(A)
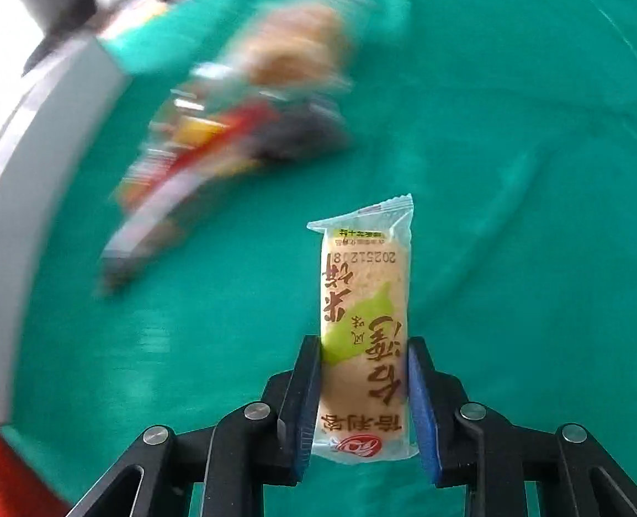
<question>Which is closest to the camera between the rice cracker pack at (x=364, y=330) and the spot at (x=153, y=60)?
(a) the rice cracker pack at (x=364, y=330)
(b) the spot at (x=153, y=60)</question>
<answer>a</answer>
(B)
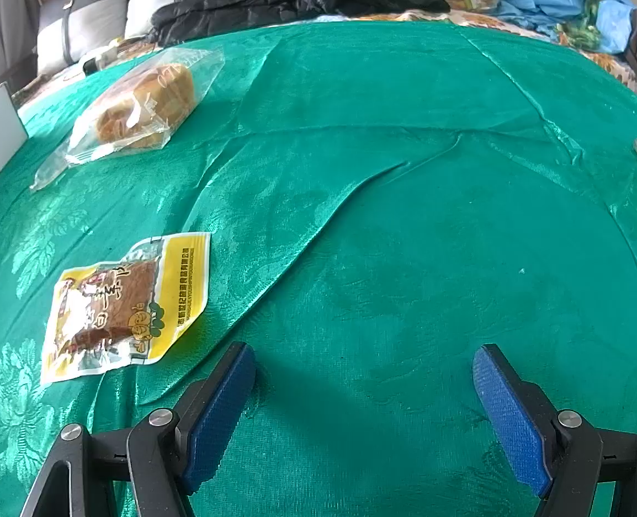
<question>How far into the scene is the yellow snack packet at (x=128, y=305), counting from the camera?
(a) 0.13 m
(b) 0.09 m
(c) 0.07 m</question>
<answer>a</answer>
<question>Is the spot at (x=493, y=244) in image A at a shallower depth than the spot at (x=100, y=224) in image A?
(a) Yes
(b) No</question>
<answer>a</answer>
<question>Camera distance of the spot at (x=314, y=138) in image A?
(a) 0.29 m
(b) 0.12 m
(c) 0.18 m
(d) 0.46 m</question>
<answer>c</answer>
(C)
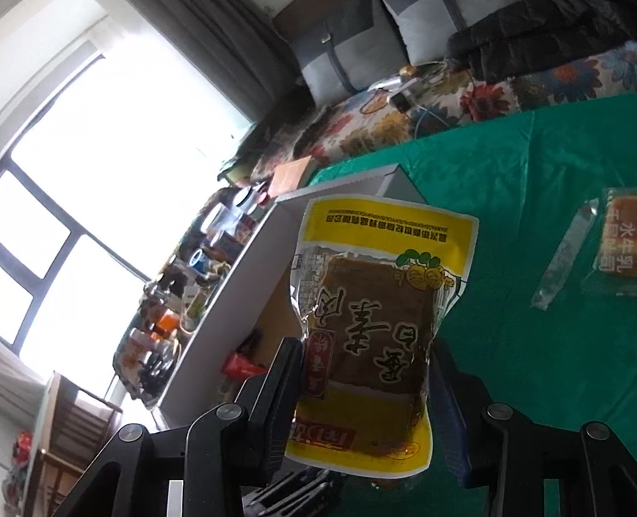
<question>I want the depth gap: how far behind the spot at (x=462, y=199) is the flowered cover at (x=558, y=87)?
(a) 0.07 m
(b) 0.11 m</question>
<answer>b</answer>
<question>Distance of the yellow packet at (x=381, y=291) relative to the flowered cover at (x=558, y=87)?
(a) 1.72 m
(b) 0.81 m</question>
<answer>b</answer>
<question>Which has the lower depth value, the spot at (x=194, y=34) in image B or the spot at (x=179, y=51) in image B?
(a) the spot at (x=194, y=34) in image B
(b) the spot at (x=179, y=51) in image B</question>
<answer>b</answer>
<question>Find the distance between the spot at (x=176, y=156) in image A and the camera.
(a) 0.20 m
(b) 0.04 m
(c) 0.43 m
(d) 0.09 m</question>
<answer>a</answer>
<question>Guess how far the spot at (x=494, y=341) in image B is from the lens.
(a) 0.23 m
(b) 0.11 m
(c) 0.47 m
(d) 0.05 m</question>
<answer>b</answer>
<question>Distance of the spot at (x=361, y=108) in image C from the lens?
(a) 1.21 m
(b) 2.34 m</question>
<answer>a</answer>
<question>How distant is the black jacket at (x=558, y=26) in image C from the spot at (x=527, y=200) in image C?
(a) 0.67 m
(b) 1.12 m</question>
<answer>a</answer>
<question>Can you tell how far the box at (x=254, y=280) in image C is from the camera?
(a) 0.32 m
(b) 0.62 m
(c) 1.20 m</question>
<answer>b</answer>
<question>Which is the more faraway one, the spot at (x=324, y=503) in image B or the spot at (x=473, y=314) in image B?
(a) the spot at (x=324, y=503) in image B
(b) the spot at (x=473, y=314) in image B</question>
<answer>b</answer>
